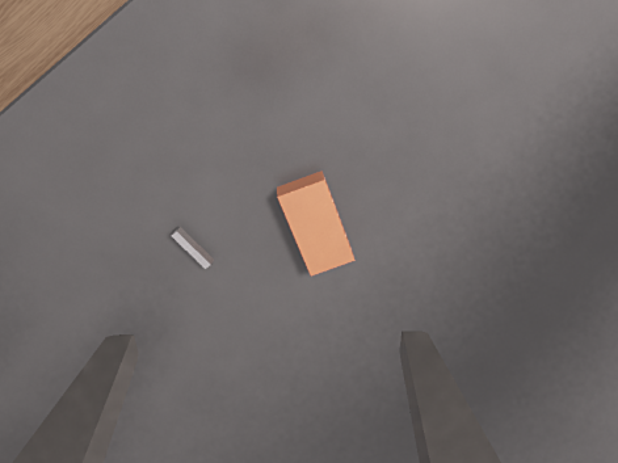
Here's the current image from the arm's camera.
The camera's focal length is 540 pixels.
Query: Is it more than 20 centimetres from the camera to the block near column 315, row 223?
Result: Yep.
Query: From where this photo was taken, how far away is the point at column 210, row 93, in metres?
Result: Approx. 0.327 metres.
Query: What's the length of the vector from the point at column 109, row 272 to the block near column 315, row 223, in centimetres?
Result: Approx. 14.7 centimetres.
